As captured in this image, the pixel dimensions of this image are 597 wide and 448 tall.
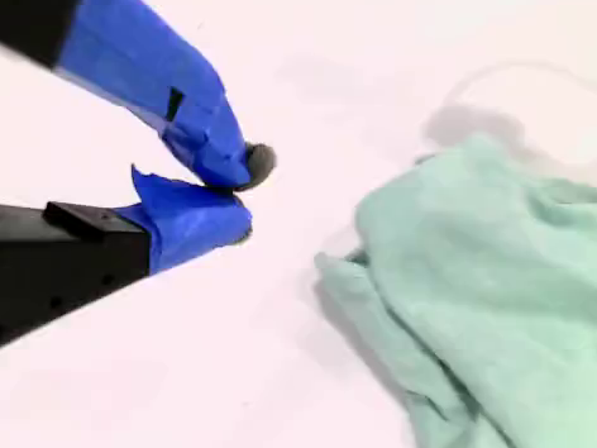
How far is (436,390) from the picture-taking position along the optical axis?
201mm

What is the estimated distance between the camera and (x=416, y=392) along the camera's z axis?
0.666 feet

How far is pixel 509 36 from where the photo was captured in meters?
0.271

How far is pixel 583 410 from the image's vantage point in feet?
0.593
